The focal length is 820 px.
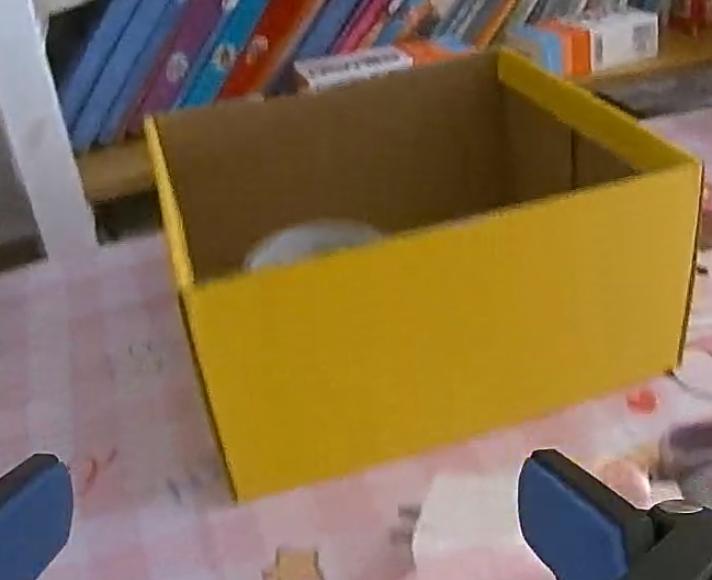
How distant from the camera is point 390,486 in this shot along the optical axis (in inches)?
14.41

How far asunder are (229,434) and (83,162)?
372 millimetres

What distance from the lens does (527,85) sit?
1.604 ft

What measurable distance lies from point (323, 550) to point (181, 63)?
436 millimetres

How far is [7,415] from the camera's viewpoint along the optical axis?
43.0 centimetres

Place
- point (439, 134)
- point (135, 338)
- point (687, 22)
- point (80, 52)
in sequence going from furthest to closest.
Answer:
point (687, 22) > point (80, 52) > point (439, 134) > point (135, 338)

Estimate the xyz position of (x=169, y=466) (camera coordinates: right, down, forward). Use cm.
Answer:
(-9.0, 8.7, 38.8)

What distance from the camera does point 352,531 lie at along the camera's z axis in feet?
1.134

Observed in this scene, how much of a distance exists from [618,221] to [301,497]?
0.186 metres

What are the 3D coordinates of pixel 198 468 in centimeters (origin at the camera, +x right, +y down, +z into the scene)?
(-7.6, 8.7, 38.6)

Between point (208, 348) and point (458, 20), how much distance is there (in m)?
0.485

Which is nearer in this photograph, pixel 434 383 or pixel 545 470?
pixel 545 470

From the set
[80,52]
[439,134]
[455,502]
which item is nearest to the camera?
[455,502]

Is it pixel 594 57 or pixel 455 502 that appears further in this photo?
pixel 594 57

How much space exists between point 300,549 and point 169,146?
0.260m

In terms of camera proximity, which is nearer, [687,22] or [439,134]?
[439,134]

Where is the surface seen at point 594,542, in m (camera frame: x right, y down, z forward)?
(0.034, 0.036, 0.109)

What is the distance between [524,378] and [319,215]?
212mm

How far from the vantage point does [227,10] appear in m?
0.624

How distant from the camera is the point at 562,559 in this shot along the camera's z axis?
120mm

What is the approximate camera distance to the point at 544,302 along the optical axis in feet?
1.155

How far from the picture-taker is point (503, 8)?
2.242ft

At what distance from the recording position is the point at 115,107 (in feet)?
2.079
